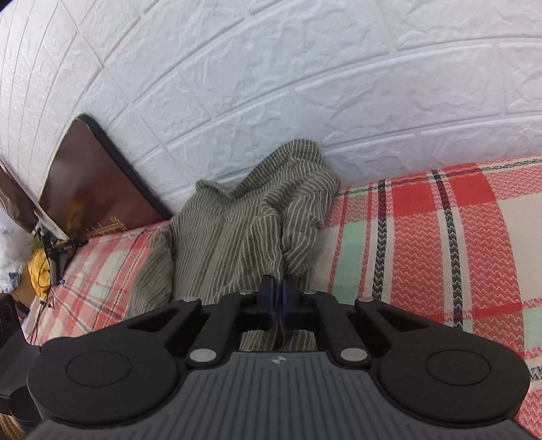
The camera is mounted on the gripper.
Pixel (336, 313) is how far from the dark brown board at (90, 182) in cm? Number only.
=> 54.5
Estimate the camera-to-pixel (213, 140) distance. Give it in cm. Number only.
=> 29.1
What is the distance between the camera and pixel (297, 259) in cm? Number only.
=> 16.4
